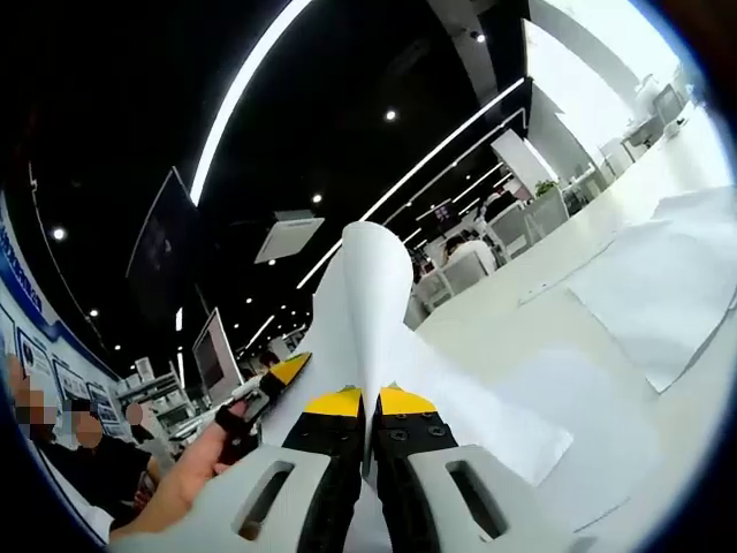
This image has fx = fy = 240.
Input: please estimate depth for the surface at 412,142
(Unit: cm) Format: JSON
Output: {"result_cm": 359.8}
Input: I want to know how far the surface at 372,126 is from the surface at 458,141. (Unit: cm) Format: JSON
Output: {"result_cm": 246.2}
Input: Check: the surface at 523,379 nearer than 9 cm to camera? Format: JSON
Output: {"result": false}
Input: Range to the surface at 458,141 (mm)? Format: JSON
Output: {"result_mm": 4226}
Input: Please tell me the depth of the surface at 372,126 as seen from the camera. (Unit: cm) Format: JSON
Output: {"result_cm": 280.3}
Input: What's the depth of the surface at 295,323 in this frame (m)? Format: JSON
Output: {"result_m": 6.050}
